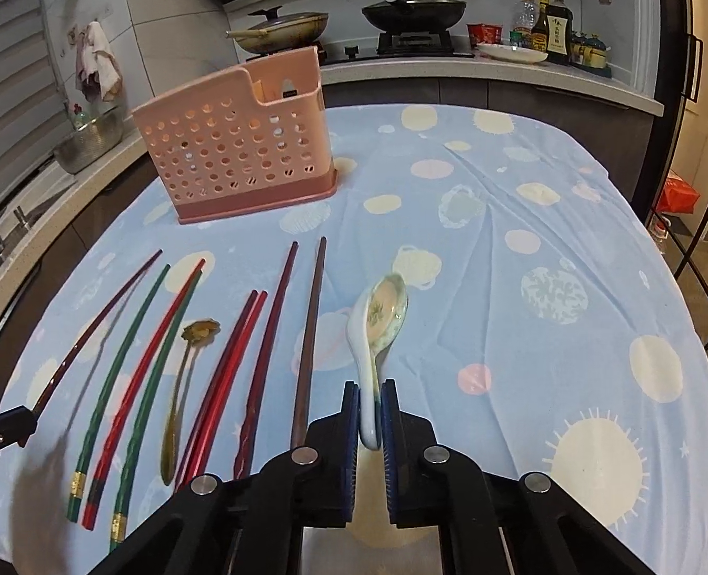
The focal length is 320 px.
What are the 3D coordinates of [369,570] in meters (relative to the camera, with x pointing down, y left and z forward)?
(0.121, -0.005, 0.101)

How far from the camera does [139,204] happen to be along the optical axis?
413 millimetres

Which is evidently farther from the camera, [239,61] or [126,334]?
[239,61]

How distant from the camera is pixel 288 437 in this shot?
0.500ft

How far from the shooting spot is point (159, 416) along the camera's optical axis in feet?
0.550

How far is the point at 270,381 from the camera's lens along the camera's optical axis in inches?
6.98

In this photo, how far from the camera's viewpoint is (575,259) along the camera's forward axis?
20.8 centimetres

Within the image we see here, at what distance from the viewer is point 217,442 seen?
0.506 feet

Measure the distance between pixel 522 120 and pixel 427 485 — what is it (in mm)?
510

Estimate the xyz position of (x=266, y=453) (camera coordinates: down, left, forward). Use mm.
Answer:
(84, 46, 147)

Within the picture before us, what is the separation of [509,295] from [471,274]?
0.030 m

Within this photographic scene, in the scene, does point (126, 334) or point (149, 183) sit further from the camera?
point (149, 183)

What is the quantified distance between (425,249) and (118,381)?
0.253m

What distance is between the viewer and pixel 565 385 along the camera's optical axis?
0.476 feet

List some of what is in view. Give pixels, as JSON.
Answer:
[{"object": "ceramic spoon", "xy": [377, 338]}]

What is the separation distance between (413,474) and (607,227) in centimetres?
29.1

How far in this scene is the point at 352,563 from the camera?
0.343ft

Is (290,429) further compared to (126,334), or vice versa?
(126,334)
